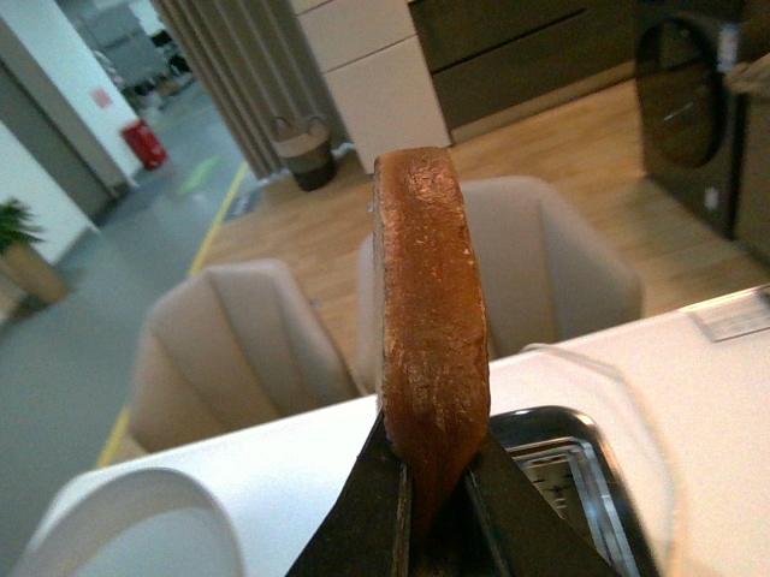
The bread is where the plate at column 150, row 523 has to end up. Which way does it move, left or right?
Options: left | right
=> right
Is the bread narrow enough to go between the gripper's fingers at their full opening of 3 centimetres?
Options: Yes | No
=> Yes
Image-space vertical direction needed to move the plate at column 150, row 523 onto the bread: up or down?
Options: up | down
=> up
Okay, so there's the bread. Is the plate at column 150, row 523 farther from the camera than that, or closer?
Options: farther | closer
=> farther
